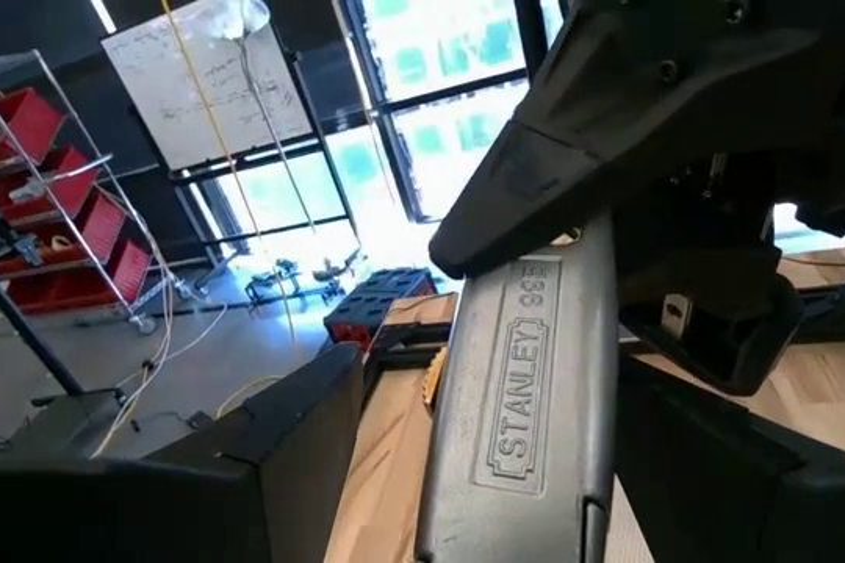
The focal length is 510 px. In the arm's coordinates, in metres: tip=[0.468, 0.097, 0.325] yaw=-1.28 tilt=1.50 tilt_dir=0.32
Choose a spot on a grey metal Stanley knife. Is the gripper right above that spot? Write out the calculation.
Grey metal Stanley knife: pixel (526, 408)
Where the gripper would land: (475, 374)
Offset right in the picture ≈ 0.008 m
Offset up in the picture ≈ -0.028 m
Picture right, in the arm's axes = (cos(yaw), sin(yaw)) = (cos(-1.28), sin(-1.28)) = (0.287, -0.958)
Picture up, in the arm's axes = (-sin(yaw), cos(yaw)) = (0.958, 0.287)
Move = offset right * picture right + offset up * picture up = 0.008 * (0.287, -0.958) + (-0.028) * (0.958, 0.287) = (-0.025, -0.016) m
Goal = tip + move = (0.468, 0.097) + (-0.025, -0.016) = (0.443, 0.081) m
Distance to move = sqrt((-0.025)^2 + (-0.016)^2) = 0.030 m
Lined up (within 0.02 m)? 0.030 >= 0.02, so no
